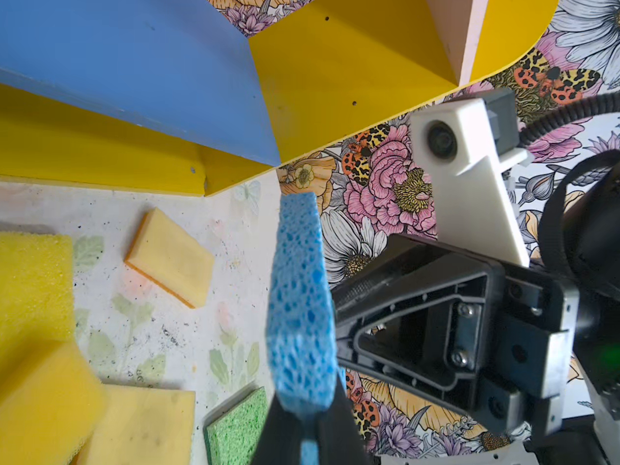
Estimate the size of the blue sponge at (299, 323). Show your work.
Physical span ≈ 6.8 cm
Edges: (289, 194), (307, 420)
Span in pixels = √((307 - 289)² + (420 - 194)²) = 227 px
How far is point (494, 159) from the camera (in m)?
0.160
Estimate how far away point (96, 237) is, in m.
0.345
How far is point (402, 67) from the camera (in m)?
0.435
